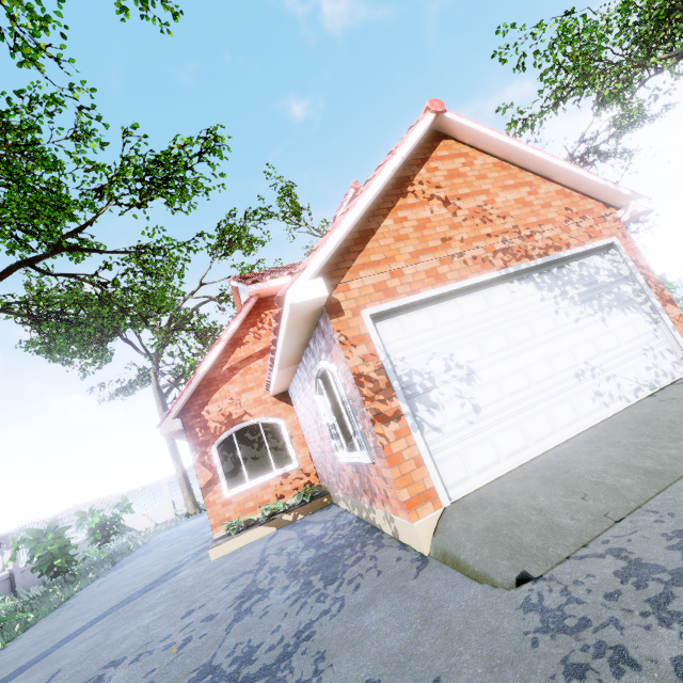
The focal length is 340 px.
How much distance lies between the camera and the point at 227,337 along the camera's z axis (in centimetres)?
975

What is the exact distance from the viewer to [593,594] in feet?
7.45

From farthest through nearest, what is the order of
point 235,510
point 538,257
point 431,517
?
1. point 235,510
2. point 538,257
3. point 431,517

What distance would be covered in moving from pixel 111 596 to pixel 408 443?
8.68 metres

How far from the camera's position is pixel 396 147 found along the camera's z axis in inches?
207

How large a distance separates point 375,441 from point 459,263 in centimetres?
293

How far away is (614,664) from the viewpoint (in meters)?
1.77

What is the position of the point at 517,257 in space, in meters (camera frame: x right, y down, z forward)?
(2.81, -1.34, 5.46)

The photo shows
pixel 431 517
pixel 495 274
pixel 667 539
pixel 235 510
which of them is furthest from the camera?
pixel 235 510

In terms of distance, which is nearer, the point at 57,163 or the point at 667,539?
the point at 667,539

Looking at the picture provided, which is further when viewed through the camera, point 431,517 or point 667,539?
point 431,517

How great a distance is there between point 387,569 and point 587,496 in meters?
2.20

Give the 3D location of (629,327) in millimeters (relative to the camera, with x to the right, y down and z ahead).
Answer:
(4780, -239, 5676)

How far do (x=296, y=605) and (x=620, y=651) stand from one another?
10.2 feet

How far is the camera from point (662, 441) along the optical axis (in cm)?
387

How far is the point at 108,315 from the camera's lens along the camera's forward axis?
1437 centimetres

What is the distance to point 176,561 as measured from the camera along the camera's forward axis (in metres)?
8.87

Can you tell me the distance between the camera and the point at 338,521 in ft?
21.4

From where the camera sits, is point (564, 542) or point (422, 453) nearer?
point (564, 542)

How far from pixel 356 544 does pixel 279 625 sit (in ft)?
5.38

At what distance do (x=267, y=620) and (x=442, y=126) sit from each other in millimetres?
7536

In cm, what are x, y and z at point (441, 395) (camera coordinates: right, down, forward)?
(132, 71, 451)

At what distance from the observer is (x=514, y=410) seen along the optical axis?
4688mm
